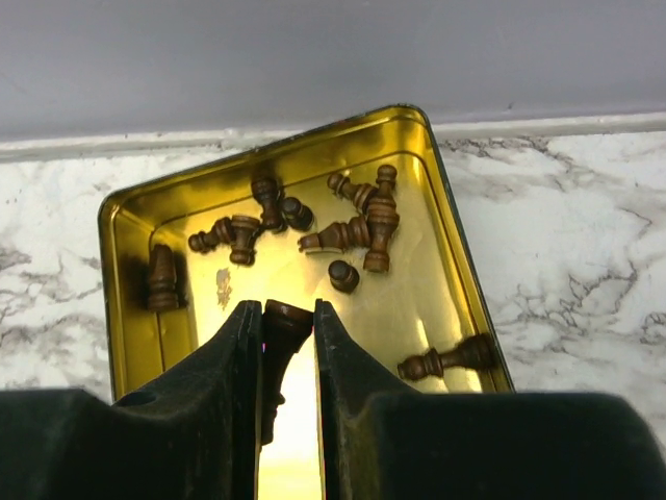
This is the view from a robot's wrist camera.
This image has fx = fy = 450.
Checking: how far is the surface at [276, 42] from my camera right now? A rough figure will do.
21cm

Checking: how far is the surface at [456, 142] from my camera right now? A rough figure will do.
26cm

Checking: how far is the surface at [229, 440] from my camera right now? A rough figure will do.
7cm

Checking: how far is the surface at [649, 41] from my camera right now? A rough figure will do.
20cm

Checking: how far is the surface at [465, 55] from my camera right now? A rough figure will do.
22cm

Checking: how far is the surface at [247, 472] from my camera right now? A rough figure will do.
8cm

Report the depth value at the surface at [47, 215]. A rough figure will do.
29cm

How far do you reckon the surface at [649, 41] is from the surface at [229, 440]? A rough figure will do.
24cm

